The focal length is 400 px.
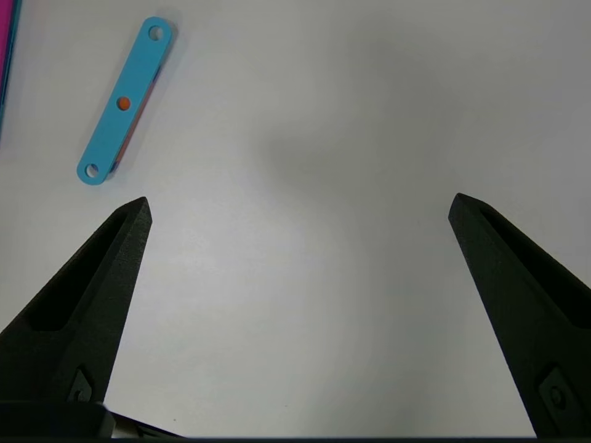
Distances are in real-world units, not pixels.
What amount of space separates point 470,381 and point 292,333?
0.453 ft

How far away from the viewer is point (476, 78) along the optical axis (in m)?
0.28

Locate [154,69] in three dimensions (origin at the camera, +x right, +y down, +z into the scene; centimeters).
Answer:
(-9.3, -10.0, 25.9)

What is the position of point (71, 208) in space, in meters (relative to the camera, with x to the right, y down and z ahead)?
(-0.162, -0.010, 0.278)

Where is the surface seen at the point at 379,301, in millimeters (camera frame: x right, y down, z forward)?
(61, 58, 295)

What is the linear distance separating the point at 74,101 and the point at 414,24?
0.24 m

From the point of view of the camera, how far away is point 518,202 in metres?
0.29

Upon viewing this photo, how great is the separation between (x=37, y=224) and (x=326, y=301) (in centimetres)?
21.8

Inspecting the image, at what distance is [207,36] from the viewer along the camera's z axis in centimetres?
26.9

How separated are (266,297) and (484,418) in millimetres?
190

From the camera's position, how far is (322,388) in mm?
301

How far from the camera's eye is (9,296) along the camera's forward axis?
11.15 inches

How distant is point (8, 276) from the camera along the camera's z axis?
282mm

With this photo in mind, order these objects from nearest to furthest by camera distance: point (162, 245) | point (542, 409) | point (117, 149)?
point (542, 409)
point (117, 149)
point (162, 245)

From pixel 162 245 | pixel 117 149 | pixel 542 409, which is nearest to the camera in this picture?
pixel 542 409

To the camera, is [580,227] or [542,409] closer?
[542,409]

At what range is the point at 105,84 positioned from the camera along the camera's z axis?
0.883 feet

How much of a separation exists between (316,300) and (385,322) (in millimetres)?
54

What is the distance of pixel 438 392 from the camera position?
1.000ft

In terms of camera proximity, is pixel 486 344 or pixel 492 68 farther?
pixel 486 344

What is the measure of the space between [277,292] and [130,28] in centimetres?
20.9

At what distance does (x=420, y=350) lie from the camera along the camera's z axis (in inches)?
11.83

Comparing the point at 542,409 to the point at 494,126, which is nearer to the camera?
the point at 542,409
